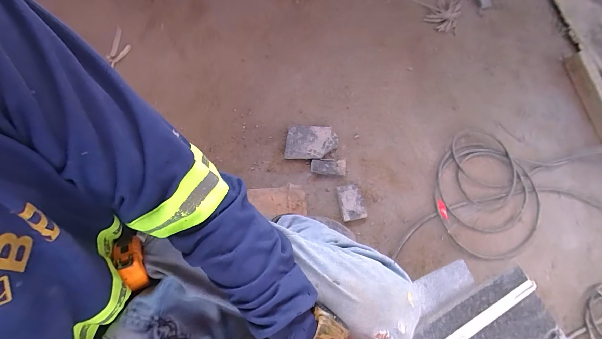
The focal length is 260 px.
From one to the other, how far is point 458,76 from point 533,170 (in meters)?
0.43

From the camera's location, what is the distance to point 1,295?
0.17 m

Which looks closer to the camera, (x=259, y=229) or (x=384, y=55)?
(x=259, y=229)

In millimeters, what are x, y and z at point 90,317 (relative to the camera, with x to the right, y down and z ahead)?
(-202, 142, 253)

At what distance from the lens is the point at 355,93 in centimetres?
95.5

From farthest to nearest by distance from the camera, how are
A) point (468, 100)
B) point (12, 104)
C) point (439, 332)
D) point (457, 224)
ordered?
point (468, 100) > point (457, 224) > point (439, 332) > point (12, 104)

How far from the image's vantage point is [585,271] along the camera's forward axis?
86.2cm

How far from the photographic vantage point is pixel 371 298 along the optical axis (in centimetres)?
32.2

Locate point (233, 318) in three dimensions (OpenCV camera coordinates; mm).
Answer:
(-91, 199, 353)

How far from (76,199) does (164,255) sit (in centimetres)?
13.9

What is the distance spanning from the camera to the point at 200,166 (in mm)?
266

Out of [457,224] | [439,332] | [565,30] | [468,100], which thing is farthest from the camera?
[565,30]

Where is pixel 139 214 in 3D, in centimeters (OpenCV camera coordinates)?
(-15.6, 4.4, 25.5)

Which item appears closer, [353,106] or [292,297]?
[292,297]

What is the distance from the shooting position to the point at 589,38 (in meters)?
1.09

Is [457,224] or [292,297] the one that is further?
[457,224]

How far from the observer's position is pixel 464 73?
1030mm

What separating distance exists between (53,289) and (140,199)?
0.09 meters

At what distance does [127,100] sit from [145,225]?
123 millimetres

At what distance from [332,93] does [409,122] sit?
30.2 centimetres

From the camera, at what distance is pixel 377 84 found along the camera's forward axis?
38.84 inches

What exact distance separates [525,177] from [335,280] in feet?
3.15

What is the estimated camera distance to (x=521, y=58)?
108.2 cm
